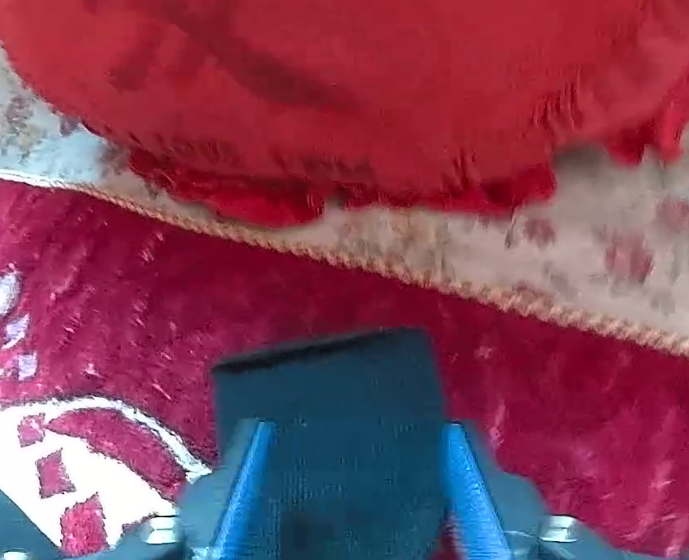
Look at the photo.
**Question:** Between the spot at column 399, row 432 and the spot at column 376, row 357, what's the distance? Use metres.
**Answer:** 0.026 m.

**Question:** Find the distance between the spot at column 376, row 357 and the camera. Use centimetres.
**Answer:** 15.7 cm.

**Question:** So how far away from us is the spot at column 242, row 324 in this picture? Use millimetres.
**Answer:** 201 mm.

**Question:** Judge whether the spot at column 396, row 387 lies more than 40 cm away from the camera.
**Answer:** Nope.

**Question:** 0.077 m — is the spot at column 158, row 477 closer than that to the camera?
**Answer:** Nope.

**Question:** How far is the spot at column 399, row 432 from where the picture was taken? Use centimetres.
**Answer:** 13.9 cm.

